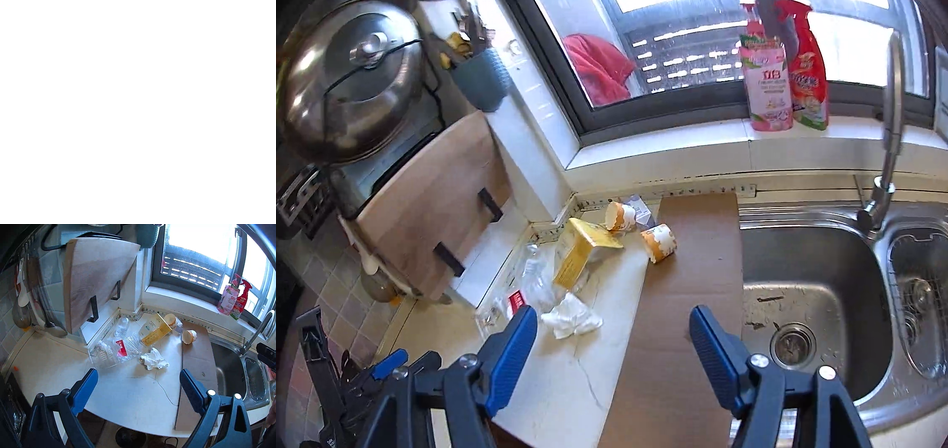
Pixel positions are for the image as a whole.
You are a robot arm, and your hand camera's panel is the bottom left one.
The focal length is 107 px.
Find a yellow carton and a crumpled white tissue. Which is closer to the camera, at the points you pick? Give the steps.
Yellow carton: at (155, 332), depth ≈ 38.5 cm
Crumpled white tissue: at (154, 360), depth ≈ 34.3 cm
Compare the depths: 34.3 < 38.5
Closer to the camera: crumpled white tissue
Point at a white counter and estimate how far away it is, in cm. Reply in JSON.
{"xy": [131, 389], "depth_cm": 29.7}
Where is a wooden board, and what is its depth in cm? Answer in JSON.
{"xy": [96, 281], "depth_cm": 20.2}
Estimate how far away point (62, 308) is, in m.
0.249
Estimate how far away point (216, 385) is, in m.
0.289
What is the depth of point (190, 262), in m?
0.441
